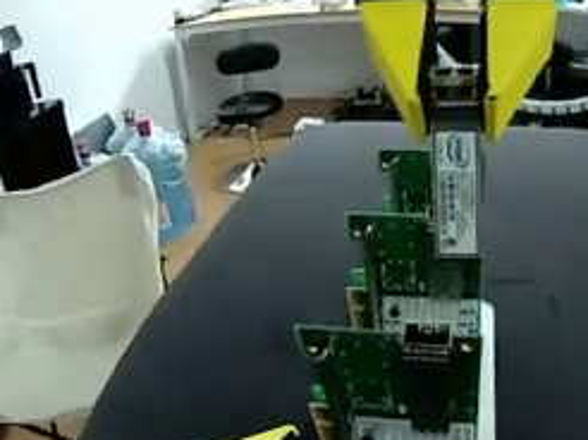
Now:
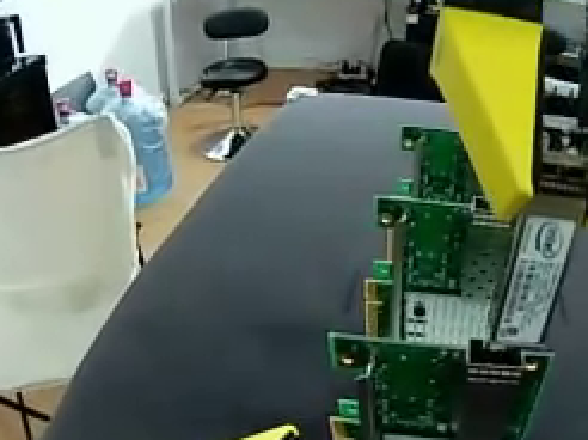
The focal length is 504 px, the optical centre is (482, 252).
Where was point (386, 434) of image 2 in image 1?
[356, 416]
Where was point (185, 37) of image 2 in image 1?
[199, 74]
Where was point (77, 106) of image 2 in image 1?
[97, 147]
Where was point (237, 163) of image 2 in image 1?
[250, 194]
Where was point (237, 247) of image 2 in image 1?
[249, 271]
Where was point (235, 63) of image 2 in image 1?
[250, 97]
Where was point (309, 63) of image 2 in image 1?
[324, 92]
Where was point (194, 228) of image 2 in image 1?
[210, 255]
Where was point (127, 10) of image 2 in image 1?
[140, 51]
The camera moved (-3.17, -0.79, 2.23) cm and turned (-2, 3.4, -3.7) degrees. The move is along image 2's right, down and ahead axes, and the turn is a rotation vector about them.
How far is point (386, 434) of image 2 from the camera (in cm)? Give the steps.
Same point in image 1: (356, 416)
Lens distortion: too large to triangulate
Depth by eye: about 16.4 cm
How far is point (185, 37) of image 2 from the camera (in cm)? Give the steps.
Same point in image 1: (199, 74)
Lens distortion: too large to triangulate
Depth by eye: about 238.3 cm
